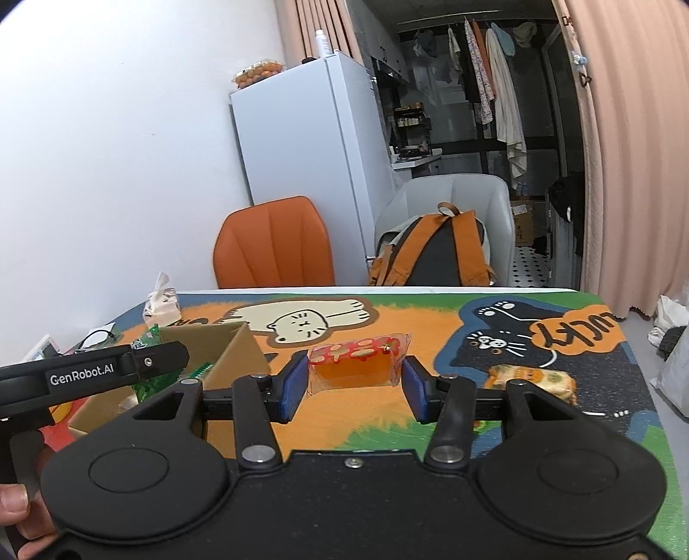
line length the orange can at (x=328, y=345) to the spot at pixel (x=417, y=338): not visible
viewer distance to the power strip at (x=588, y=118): not visible
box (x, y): (x=215, y=343)
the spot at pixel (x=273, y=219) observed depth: 49 inches
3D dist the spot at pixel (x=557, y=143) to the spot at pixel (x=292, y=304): 122 inches
